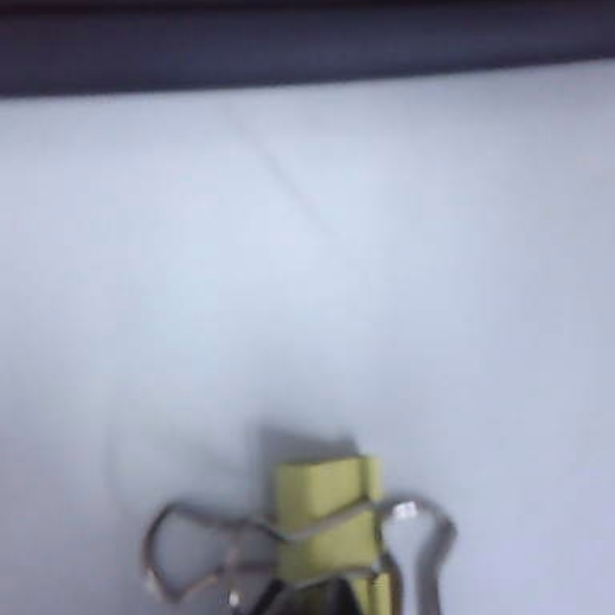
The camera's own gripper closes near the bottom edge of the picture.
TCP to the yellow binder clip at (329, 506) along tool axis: 0.015 meters
